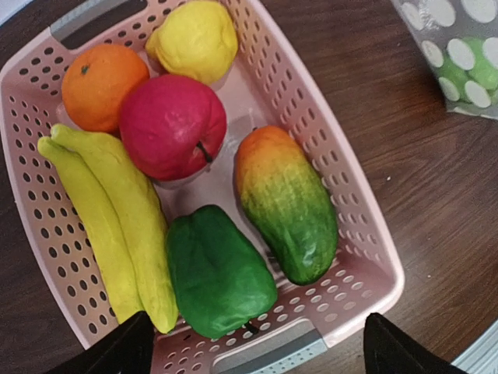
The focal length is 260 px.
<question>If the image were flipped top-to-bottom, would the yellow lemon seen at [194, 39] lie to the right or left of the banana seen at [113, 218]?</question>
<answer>Right</answer>
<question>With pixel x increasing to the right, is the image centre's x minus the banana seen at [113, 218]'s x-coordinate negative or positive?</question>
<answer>Positive</answer>
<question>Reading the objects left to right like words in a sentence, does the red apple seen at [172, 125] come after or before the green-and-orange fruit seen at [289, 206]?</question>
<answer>Before</answer>
